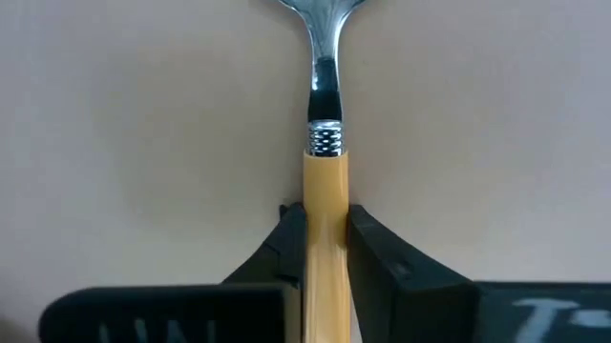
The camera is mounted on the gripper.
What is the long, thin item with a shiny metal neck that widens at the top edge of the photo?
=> It is a piece of cutlery, with most of its head out of view.
Compare the depth of the point at <117, 280> and the point at <276, 29>; which is closer to the camera?
=> point at <276, 29>
How far into the scene is the point at <575, 50>, counting from the camera in mm? Just the number.
=> 75
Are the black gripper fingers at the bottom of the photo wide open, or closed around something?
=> Closed
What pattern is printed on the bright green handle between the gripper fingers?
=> The handle is plain yellow-orange, not green
Between the point at <167, 30> and the point at <179, 231>, which is further from where the shot was taken?
=> point at <179, 231>
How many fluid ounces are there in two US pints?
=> 32 fluid ounces
